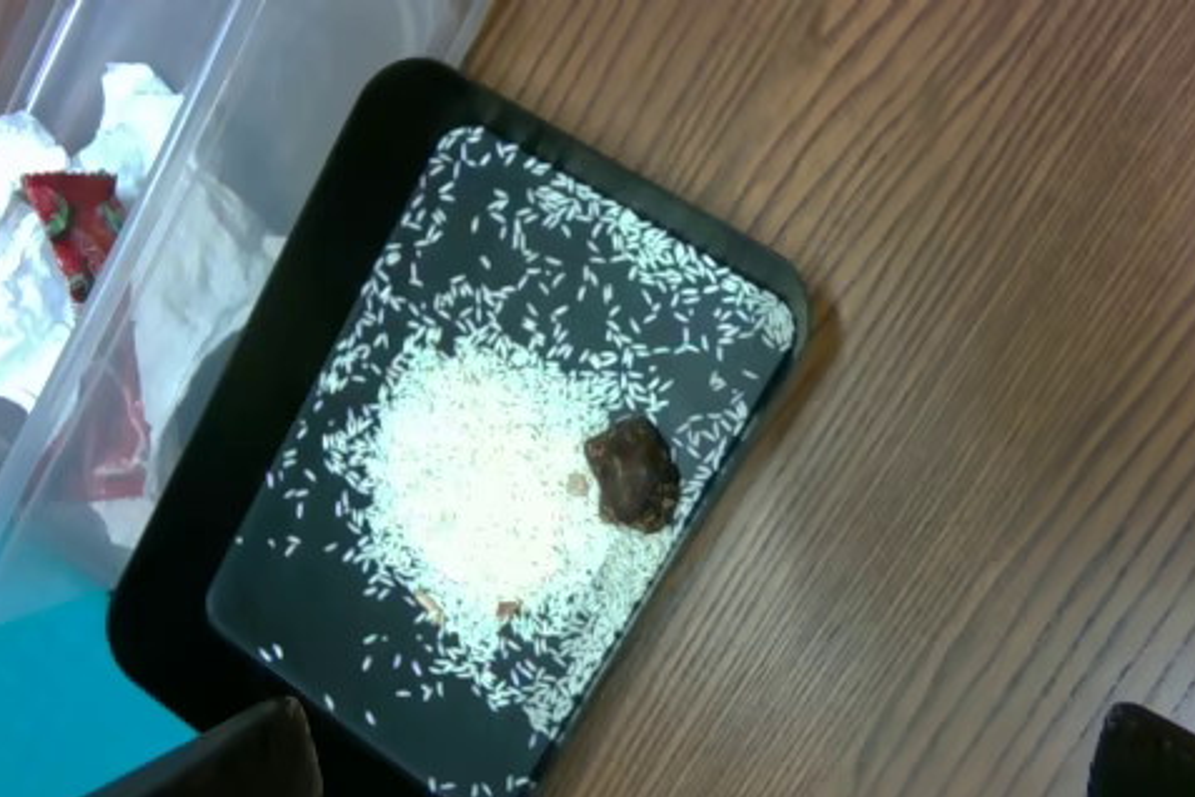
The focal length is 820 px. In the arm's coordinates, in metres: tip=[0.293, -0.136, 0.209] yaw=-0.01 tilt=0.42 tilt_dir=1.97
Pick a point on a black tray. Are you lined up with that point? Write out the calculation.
Black tray: at (236, 567)
Going straight down, the gripper lands at: (800, 513)
Error right in the image ≈ -0.248 m
Error up in the image ≈ -0.031 m
Image right, in the arm's axes = (cos(yaw), sin(yaw)) = (cos(-0.01), sin(-0.01)) = (1.000, -0.010)
Image up, in the arm's axes = (-sin(yaw), cos(yaw)) = (0.010, 1.000)
Move = error right × image right + error up × image up = -0.248 × (1.000, -0.010) + (-0.031) × (0.010, 1.000) = (-0.248, -0.029) m
Goal = tip + move = (0.293, -0.136) + (-0.248, -0.029) = (0.045, -0.165) m
Distance to move = √((-0.248)² + (-0.029)²) = 0.250 m
Lined up (within 0.02 m)? 0.250 ≥ 0.02, so no
